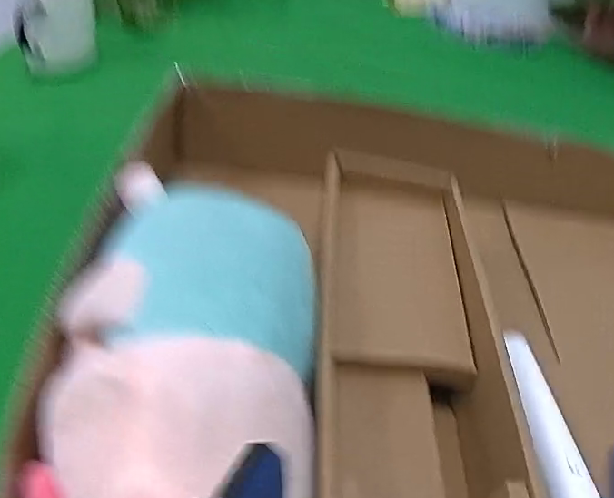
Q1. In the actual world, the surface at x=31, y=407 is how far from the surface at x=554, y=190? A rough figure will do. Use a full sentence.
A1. distance from the surface at x=31, y=407 to the surface at x=554, y=190 is roughly 43 cm

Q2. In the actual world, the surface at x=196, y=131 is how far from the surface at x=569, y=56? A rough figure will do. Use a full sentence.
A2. distance from the surface at x=196, y=131 to the surface at x=569, y=56 is roughly 93 cm

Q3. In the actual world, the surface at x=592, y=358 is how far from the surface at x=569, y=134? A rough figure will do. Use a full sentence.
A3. distance from the surface at x=592, y=358 to the surface at x=569, y=134 is roughly 47 cm

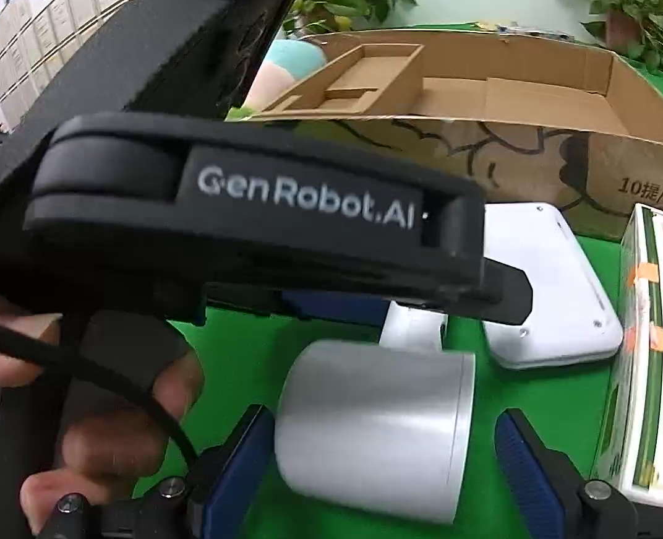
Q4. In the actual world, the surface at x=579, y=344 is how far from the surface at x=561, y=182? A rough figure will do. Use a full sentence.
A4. distance from the surface at x=579, y=344 to the surface at x=561, y=182 is roughly 10 cm

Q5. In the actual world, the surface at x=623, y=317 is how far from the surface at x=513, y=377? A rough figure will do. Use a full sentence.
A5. distance from the surface at x=623, y=317 to the surface at x=513, y=377 is roughly 6 cm

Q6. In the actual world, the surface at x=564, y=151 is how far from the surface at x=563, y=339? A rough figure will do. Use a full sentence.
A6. distance from the surface at x=564, y=151 to the surface at x=563, y=339 is roughly 11 cm

